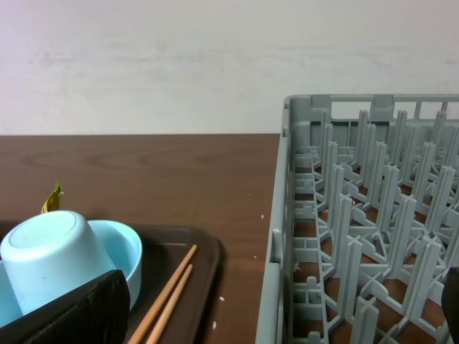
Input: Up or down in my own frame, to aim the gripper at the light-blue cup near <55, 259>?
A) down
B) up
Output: A)
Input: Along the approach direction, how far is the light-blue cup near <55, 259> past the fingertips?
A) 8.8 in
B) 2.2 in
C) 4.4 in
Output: C)
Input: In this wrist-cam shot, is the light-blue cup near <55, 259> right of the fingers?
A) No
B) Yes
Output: A)
